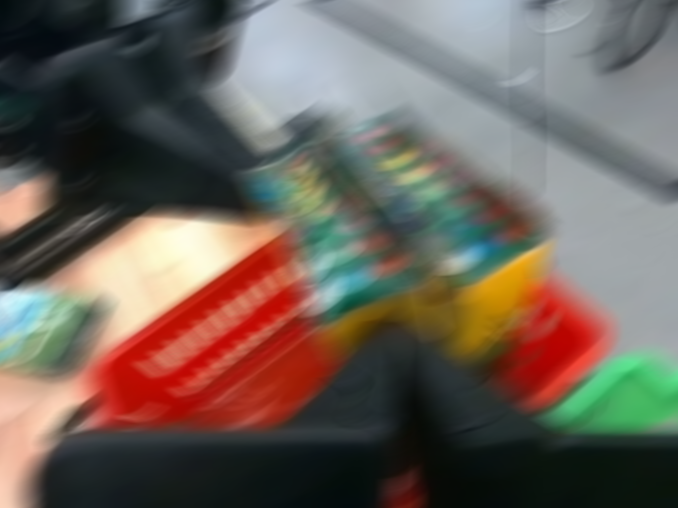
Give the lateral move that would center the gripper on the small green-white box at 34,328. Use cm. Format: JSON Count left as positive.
{"left_cm": 30.2}
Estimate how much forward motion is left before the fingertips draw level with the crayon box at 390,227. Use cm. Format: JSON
{"estimate_cm": 1.5}
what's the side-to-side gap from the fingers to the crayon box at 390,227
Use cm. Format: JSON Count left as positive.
{"left_cm": 0.2}
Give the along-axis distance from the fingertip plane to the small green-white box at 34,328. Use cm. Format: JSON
{"estimate_cm": 26.2}
